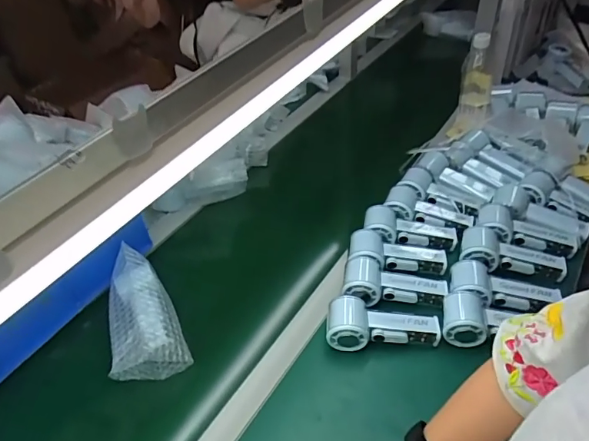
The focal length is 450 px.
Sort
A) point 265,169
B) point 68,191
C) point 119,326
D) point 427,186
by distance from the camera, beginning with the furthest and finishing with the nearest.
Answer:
point 265,169, point 427,186, point 119,326, point 68,191

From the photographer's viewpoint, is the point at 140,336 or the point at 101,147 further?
the point at 140,336

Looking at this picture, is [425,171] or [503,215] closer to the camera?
[503,215]

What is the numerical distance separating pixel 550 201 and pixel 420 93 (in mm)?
771

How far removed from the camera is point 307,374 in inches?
24.13

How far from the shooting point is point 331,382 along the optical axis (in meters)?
0.607

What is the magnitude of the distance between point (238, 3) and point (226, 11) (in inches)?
1.75

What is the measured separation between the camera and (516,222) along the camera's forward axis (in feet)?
2.479

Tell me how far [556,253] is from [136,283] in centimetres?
66.0

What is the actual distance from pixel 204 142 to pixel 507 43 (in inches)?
40.99

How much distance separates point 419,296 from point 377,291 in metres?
0.067

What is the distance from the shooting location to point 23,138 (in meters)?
0.649

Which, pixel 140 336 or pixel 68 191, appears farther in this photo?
pixel 140 336

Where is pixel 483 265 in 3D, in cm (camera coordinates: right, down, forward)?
(28.5, 6.8, 68.2)

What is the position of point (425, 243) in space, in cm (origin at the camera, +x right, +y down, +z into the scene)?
(21.8, 3.9, 75.1)

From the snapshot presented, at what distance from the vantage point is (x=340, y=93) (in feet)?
4.131

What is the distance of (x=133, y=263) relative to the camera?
2.291ft

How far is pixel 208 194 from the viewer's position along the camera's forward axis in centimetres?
87.8

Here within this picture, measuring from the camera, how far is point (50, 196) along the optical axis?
0.830ft

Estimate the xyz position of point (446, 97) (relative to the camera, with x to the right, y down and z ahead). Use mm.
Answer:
(500, -406, 1488)

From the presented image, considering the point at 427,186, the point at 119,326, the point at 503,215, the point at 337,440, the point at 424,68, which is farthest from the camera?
the point at 424,68

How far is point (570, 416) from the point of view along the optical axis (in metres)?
0.195

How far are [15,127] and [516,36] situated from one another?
3.755 ft
